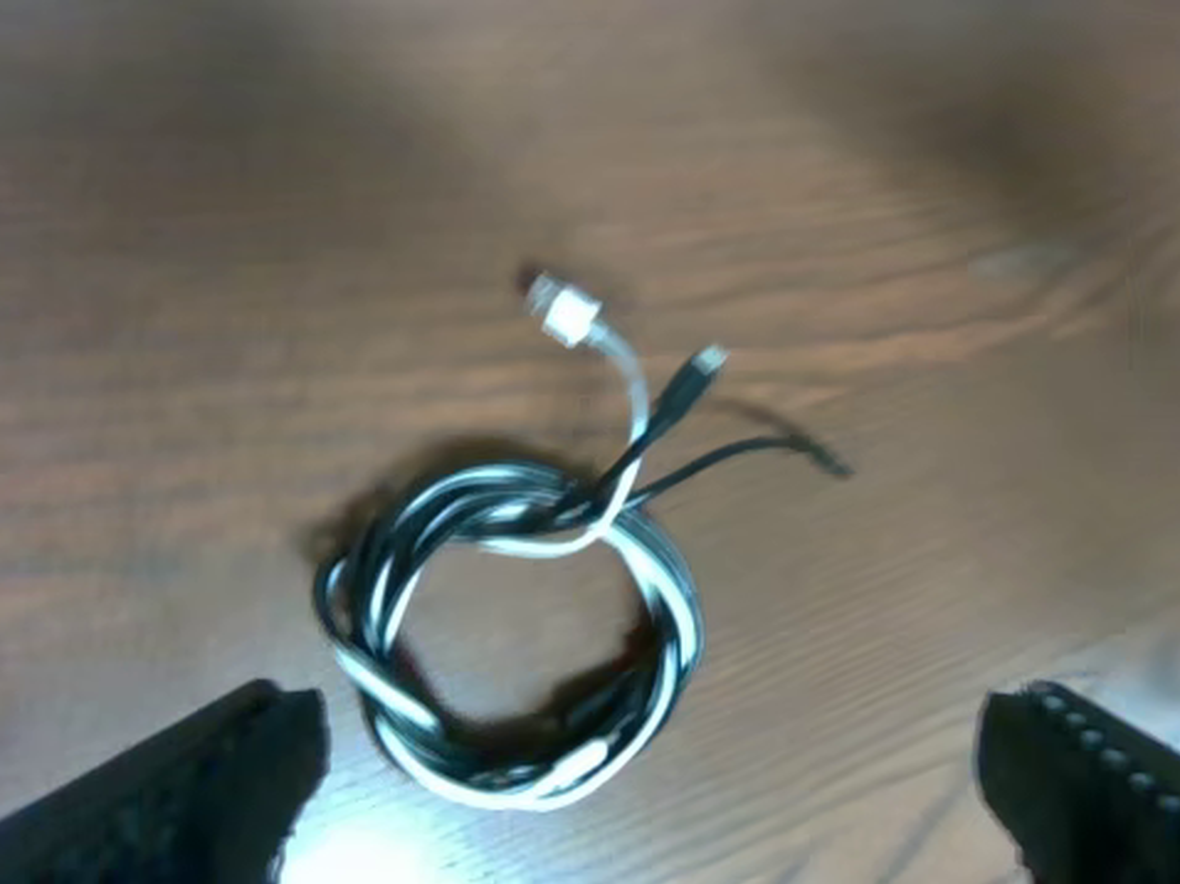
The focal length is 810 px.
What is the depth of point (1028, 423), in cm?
41.7
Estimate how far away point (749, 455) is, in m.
0.34
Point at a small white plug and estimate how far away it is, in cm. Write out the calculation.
Position in the image: (566, 307)
Opposite edges: (530, 289), (592, 330)
Span in pixels = √((592 − 530)² + (330 − 289)²) = 74 px
Real span ≈ 2.8 cm
Depth = focal length × real span / span in pixels = 810 × 2.8 / 74 = 30.6 cm
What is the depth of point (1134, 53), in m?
0.50
